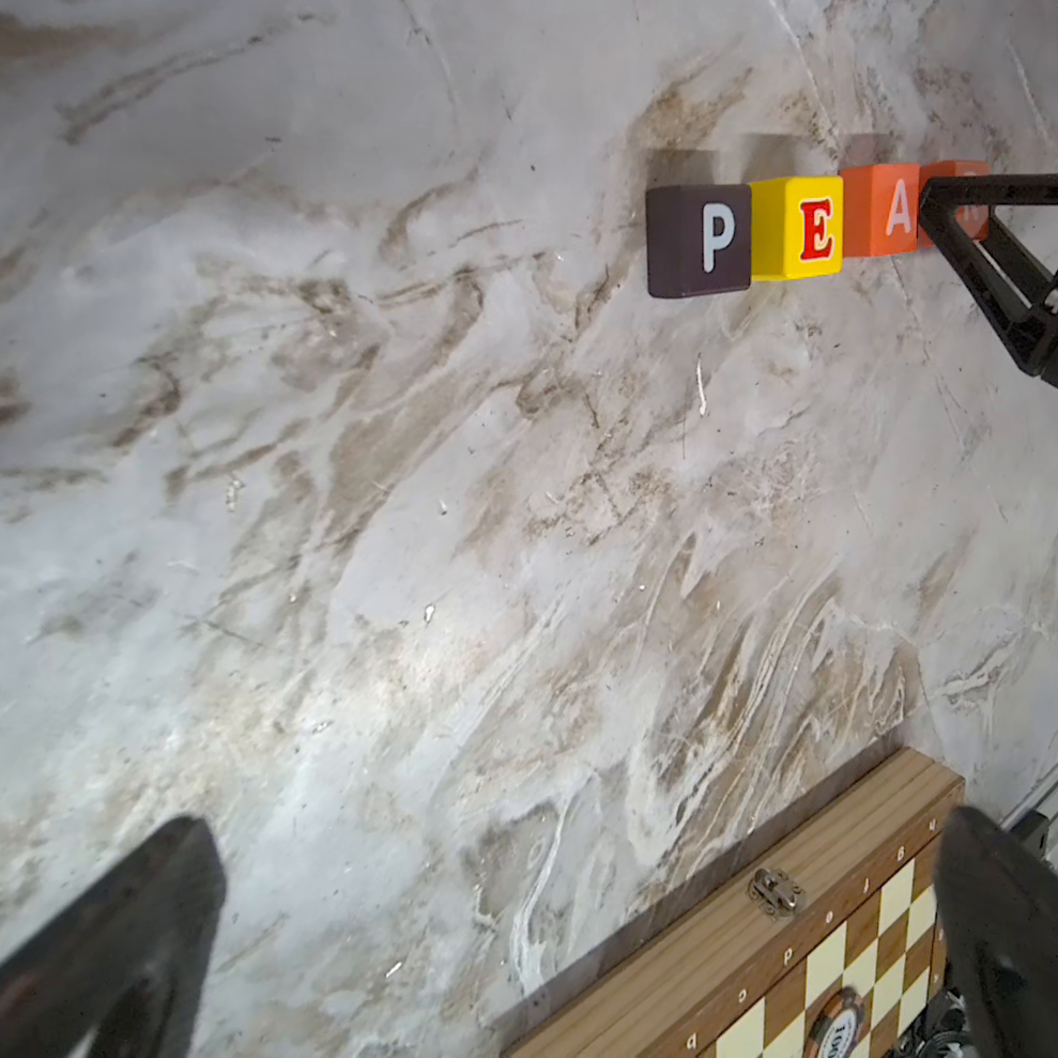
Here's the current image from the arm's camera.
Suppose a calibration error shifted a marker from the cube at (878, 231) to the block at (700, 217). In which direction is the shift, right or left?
left
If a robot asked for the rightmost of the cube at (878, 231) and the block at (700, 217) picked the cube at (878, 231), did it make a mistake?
no
